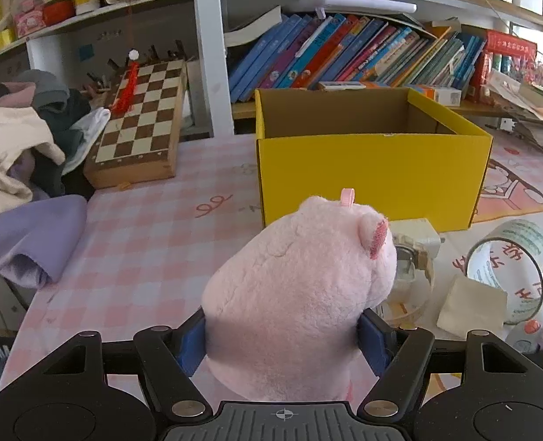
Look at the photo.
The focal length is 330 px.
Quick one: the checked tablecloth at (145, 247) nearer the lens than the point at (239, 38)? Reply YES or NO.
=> YES
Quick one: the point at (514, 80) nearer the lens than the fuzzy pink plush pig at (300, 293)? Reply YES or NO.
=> NO
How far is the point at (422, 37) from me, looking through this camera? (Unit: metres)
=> 0.617
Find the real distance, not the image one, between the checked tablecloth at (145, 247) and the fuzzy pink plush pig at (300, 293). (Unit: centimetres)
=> 28.1
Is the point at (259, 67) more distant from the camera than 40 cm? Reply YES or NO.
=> YES
